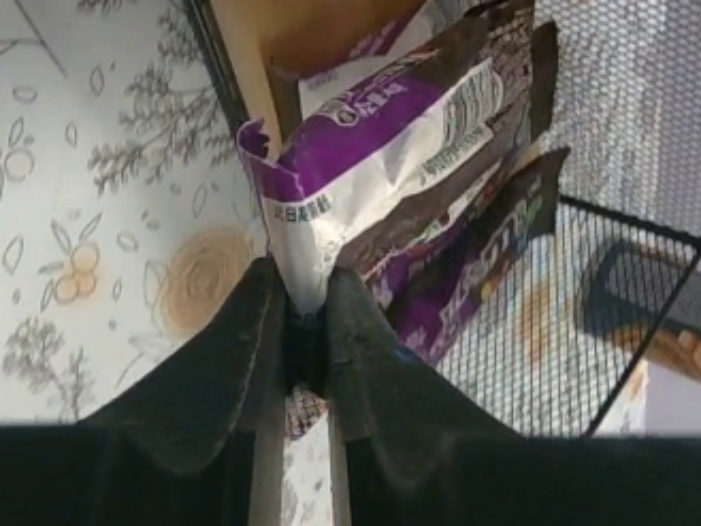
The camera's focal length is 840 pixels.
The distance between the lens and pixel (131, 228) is 23.8 centimetres.
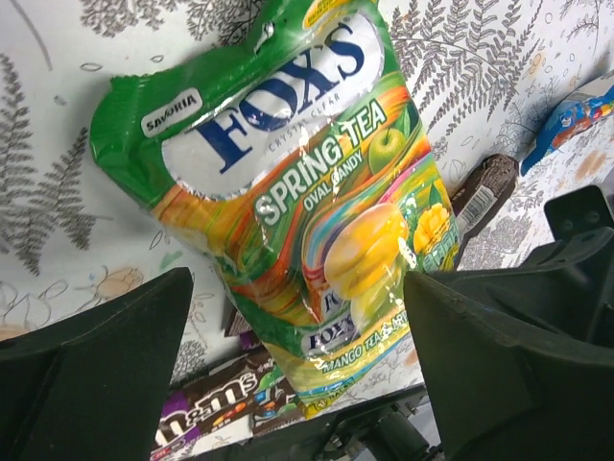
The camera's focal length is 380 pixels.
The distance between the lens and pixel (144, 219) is 15.8 centimetres.
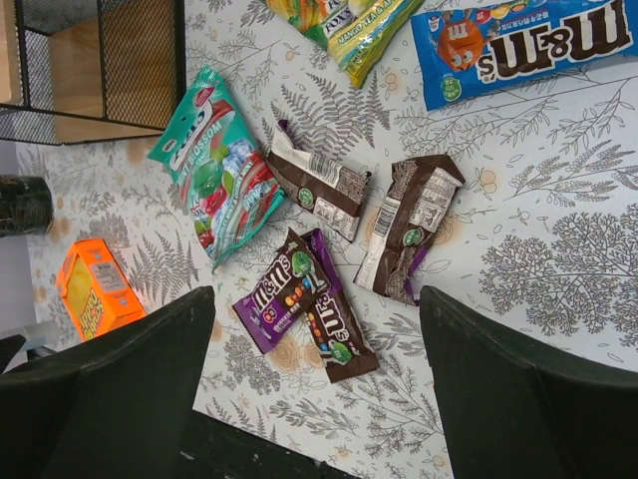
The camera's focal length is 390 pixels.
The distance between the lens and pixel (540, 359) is 7.8 centimetres.
